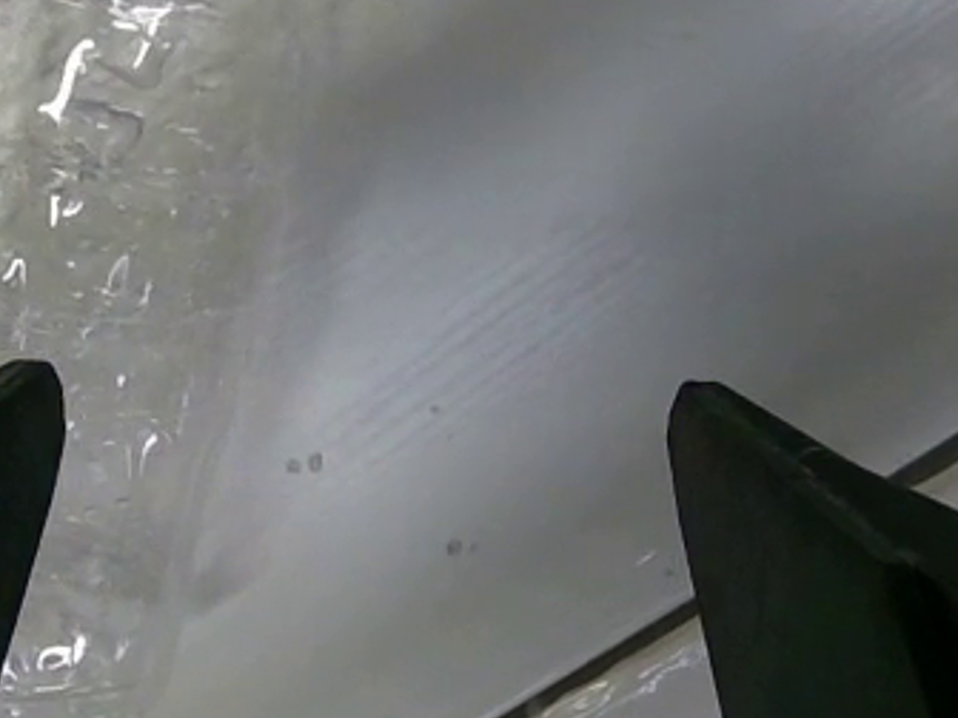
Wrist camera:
**Is the arm lined up on the white-capped bottle located at [109, 95], give or take 43 millimetres?**
nope

**In the approach direction, what's the distance between the fingertips and the white-capped bottle located at [109, 95] in millimetres? Roughly is fine. Spell it out.**
ninety-one millimetres

